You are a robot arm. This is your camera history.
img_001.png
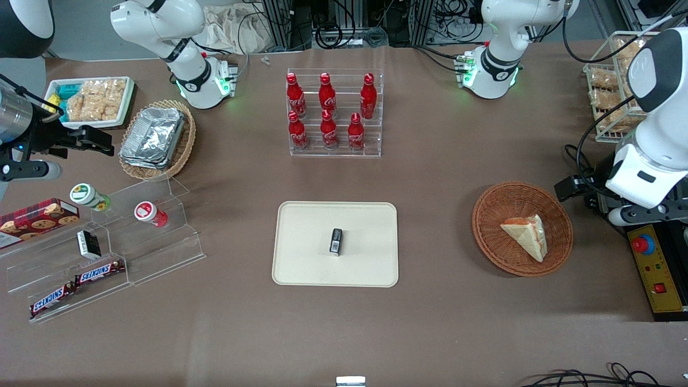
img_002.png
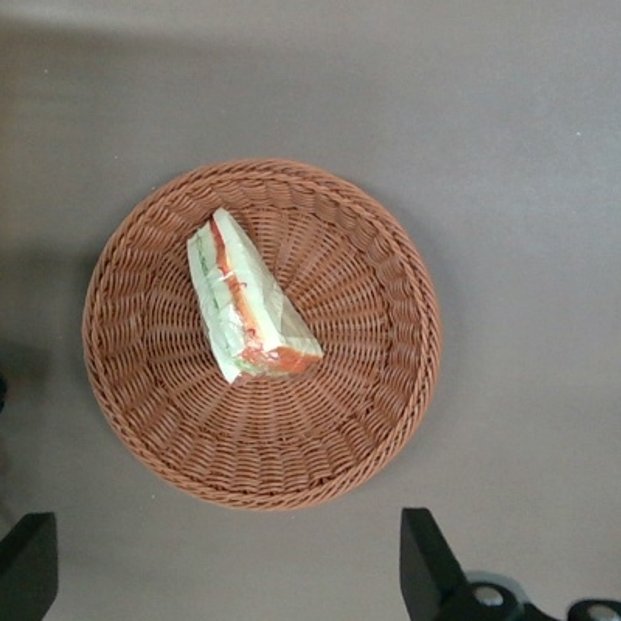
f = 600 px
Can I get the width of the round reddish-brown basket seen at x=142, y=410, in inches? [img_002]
11.5in
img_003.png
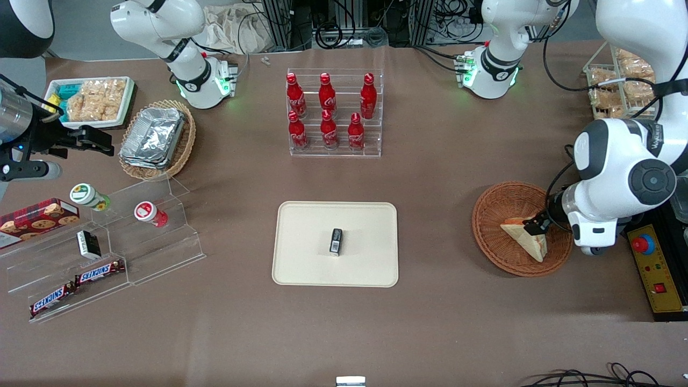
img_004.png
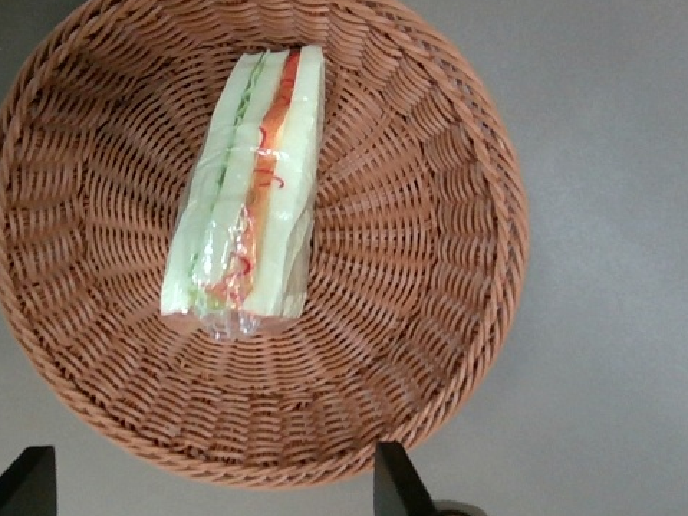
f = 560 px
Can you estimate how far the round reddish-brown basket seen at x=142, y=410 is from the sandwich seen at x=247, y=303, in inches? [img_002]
6.6in
